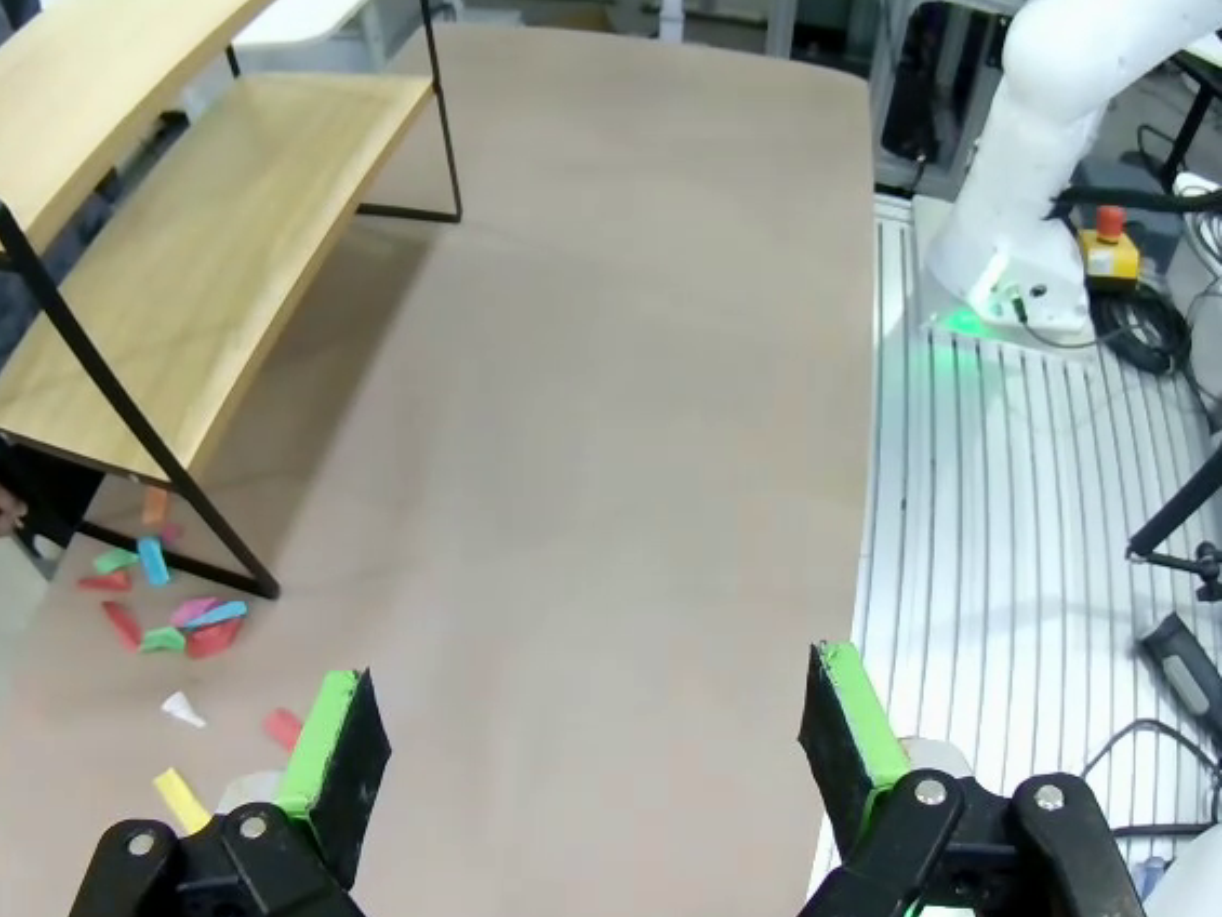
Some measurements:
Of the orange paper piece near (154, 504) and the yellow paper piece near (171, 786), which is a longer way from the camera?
the orange paper piece
